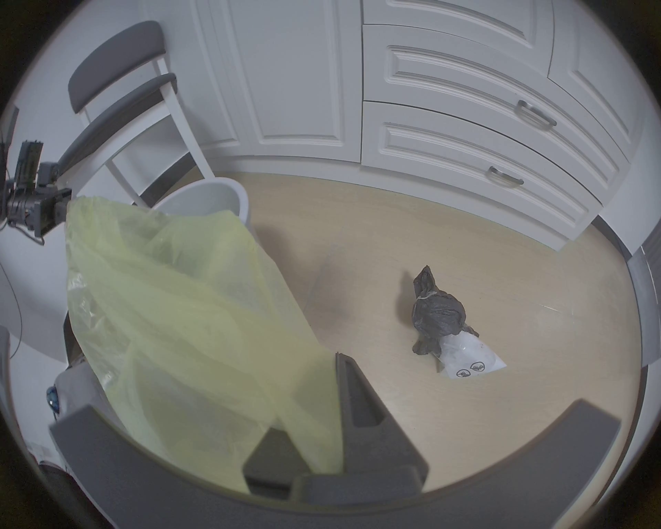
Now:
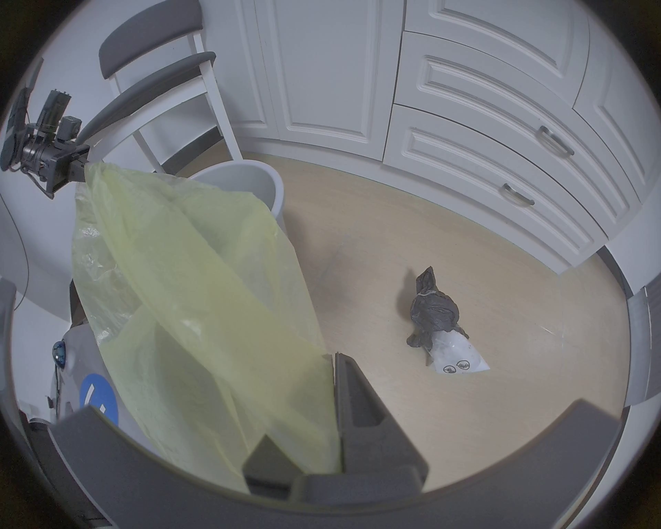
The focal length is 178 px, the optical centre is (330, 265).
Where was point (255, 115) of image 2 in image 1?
[227, 133]
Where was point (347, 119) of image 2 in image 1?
[318, 124]
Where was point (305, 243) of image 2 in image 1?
[291, 259]
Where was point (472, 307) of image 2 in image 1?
[476, 301]
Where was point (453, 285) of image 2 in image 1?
[453, 281]
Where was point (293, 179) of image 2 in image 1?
[272, 194]
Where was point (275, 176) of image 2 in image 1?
[238, 189]
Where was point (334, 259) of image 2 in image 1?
[322, 272]
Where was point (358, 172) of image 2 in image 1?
[338, 178]
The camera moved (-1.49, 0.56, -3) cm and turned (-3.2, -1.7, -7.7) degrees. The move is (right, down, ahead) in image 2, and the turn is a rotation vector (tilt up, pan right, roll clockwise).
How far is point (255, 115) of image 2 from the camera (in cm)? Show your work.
In image 1: (227, 133)
Lens distortion: too large to triangulate
Depth ≈ 52.0 cm
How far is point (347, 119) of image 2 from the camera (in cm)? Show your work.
In image 1: (318, 124)
Lens distortion: too large to triangulate
Depth ≈ 42.5 cm
